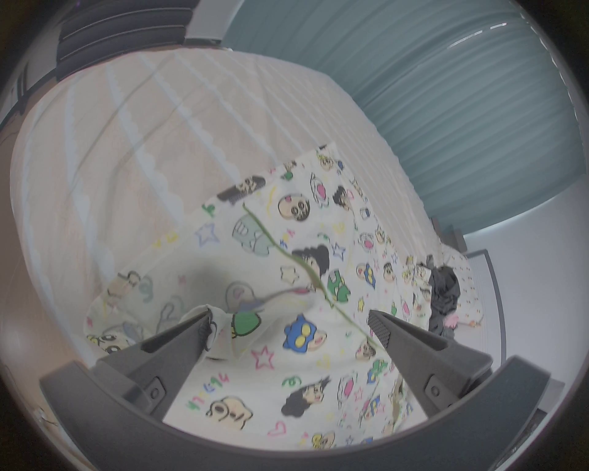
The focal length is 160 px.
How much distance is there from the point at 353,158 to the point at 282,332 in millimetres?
441

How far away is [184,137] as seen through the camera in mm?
144

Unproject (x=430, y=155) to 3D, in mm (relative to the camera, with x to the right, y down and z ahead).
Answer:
(1134, -664, 968)

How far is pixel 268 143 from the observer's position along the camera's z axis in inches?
8.66

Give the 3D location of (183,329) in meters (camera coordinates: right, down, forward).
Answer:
(-0.052, 0.045, 0.059)

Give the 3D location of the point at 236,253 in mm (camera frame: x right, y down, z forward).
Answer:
(-54, 17, 145)

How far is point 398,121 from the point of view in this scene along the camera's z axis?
3.052ft

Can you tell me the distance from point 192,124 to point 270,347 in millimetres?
266

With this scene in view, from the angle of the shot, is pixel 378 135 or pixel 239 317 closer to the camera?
pixel 239 317

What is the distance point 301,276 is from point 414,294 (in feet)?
1.257

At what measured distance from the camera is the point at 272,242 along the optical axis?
17.3 cm

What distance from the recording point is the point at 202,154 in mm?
152

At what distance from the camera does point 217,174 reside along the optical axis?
157 mm

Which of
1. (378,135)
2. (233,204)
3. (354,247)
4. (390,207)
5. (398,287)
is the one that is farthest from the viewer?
(378,135)

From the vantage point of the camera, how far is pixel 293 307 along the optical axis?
15.2 cm

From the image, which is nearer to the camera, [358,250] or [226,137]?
[226,137]

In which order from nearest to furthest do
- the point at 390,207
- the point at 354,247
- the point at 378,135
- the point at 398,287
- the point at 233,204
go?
the point at 233,204 → the point at 354,247 → the point at 398,287 → the point at 390,207 → the point at 378,135

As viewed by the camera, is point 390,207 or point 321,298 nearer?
point 321,298

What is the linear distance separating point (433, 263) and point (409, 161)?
3.216 ft

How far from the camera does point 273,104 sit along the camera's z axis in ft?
0.879

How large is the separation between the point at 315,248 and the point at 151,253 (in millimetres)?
167

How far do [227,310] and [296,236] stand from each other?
0.113 meters

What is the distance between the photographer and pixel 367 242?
0.283m
